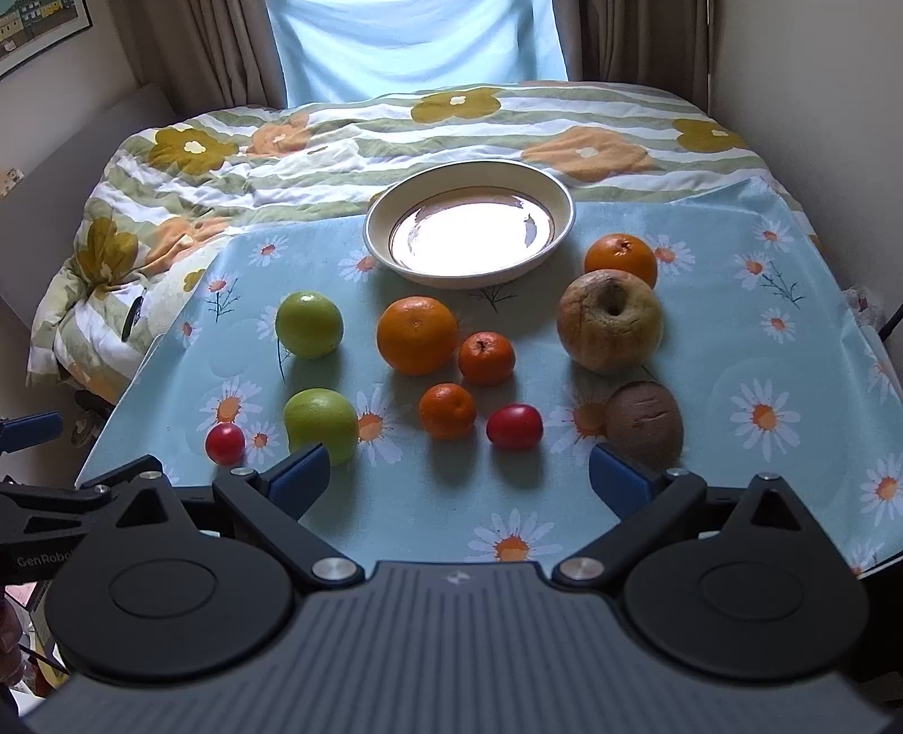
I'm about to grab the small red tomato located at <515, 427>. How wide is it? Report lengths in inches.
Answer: 1.4in
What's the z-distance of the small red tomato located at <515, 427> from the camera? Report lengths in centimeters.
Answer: 24.9cm
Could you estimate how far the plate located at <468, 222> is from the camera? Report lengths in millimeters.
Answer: 410mm
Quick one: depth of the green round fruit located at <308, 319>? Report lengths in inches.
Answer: 12.1in
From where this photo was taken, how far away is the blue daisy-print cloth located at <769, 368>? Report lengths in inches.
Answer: 10.4in
